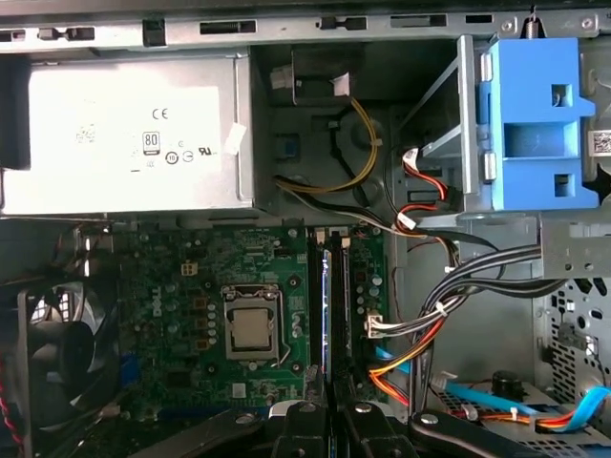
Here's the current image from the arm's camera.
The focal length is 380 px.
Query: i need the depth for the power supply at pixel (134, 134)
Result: Approx. 191 millimetres
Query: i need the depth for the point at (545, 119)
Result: Approx. 176 millimetres
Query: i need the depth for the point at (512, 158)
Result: Approx. 175 millimetres
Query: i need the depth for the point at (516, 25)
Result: Approx. 180 millimetres
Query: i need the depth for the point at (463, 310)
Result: Approx. 352 millimetres
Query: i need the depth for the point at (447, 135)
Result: Approx. 223 millimetres
